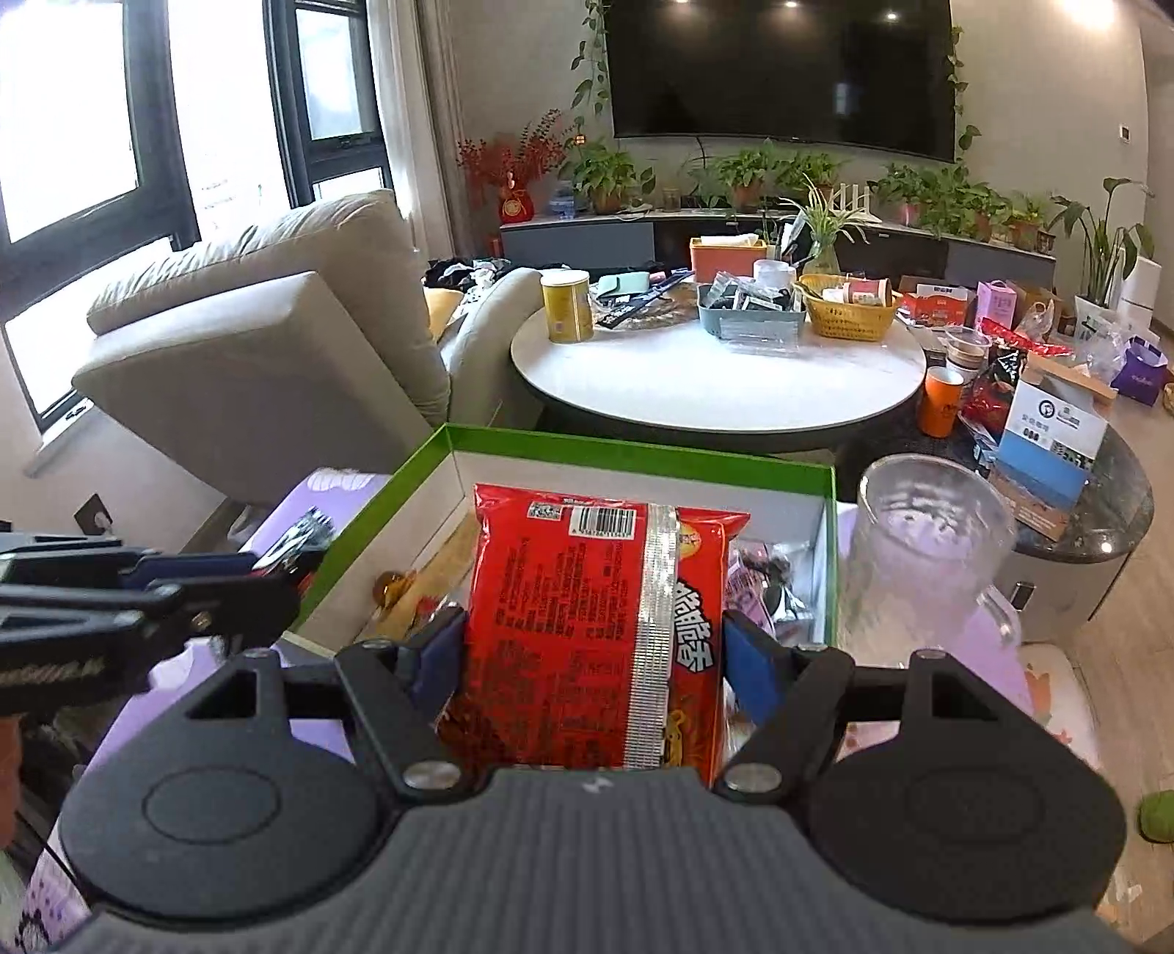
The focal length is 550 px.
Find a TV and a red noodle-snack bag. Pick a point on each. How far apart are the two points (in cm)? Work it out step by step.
TV: at (797, 71), depth ≈ 164.4 cm
Red noodle-snack bag: at (585, 624), depth ≈ 11.7 cm
Offset in the image plane ≈ 194.4 cm
Depth offset = 164.4 - 11.7 = 152.7 cm
Distance = √(offset in the image plane² + depth offset²) = √(194.4² + 152.7²) = 247.2 cm
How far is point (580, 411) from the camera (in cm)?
74.2
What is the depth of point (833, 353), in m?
0.808
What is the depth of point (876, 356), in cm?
79.2
